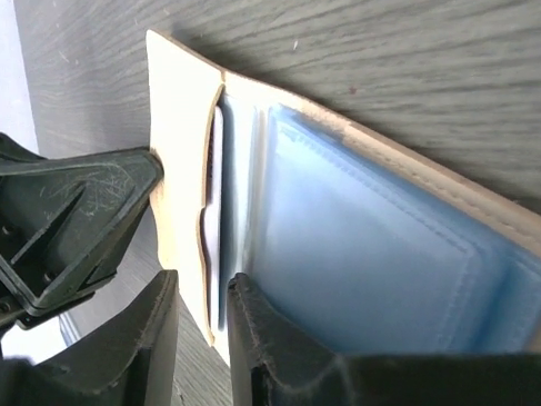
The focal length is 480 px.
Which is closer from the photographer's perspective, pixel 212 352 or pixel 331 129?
pixel 331 129

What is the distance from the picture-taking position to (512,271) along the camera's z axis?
7.6cm

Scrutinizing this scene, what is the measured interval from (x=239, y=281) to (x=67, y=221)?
10.2 cm

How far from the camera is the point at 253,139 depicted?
0.414ft

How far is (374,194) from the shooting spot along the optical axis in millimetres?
95

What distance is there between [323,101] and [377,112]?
1.6 centimetres

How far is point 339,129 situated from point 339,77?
0.48 inches

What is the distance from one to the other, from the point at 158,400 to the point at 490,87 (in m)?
0.083

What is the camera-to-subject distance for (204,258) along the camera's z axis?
163 mm

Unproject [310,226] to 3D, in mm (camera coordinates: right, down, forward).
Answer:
(9, 6, 113)

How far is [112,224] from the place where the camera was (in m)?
0.187

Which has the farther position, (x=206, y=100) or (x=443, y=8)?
(x=206, y=100)

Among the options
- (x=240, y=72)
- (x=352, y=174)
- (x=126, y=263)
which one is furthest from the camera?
(x=126, y=263)

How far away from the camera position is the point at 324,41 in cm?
11.1

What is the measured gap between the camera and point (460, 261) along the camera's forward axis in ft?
0.270

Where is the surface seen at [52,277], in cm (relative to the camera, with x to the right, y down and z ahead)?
(-9.4, 3.2, 19.6)

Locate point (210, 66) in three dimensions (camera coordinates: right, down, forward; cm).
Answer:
(-1.7, -3.8, 13.5)

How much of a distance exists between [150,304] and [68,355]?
0.101 ft

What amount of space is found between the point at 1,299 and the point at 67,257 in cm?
3.2

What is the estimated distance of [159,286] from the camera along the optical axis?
0.398 ft

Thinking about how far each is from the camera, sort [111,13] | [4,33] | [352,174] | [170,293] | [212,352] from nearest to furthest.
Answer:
[352,174] → [170,293] → [212,352] → [111,13] → [4,33]

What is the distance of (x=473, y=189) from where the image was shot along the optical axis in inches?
3.26

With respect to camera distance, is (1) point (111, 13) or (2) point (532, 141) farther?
(1) point (111, 13)
